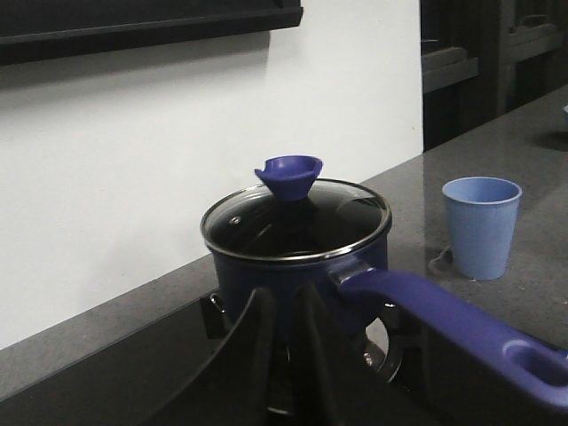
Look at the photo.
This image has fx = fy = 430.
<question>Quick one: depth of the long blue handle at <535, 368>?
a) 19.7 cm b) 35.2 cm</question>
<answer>a)</answer>
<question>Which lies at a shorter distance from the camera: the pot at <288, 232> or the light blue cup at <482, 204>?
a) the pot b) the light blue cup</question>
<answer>a)</answer>
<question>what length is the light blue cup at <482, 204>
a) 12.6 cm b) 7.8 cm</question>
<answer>a)</answer>
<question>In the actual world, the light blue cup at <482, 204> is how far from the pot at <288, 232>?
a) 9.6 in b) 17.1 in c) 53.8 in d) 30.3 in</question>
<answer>a)</answer>
